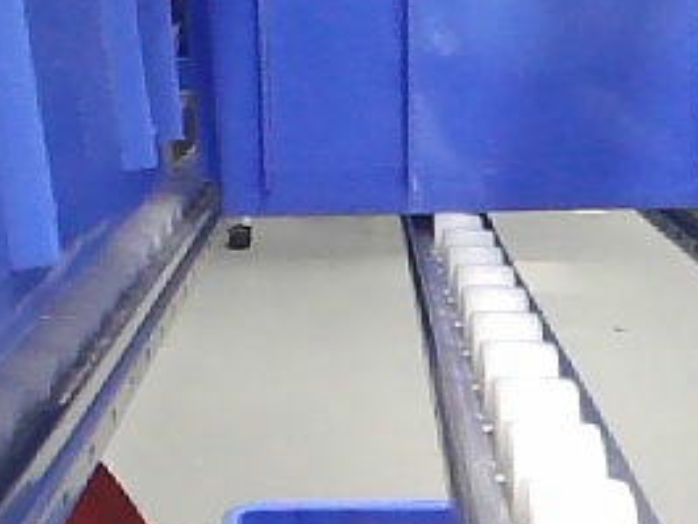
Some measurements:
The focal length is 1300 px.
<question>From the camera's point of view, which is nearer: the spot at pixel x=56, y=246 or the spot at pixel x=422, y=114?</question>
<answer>the spot at pixel x=56, y=246</answer>
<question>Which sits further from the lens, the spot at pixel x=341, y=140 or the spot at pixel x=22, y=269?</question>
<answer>the spot at pixel x=341, y=140</answer>
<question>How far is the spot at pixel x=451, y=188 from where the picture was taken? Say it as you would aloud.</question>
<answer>twenty-four inches</answer>
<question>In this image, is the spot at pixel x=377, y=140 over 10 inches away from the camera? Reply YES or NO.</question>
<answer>YES</answer>
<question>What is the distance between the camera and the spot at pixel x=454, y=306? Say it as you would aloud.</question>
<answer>twenty-three inches</answer>
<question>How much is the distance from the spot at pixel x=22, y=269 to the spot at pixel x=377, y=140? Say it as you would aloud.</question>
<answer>twelve inches</answer>
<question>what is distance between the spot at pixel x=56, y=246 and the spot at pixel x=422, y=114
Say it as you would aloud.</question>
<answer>twelve inches</answer>
